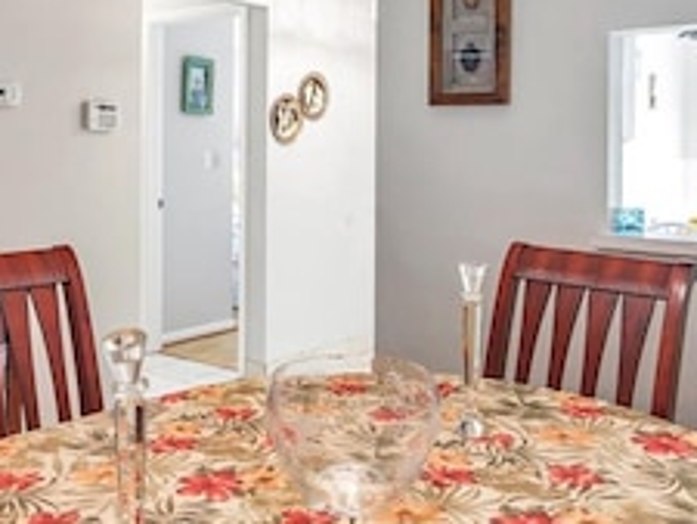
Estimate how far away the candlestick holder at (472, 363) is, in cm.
163.2
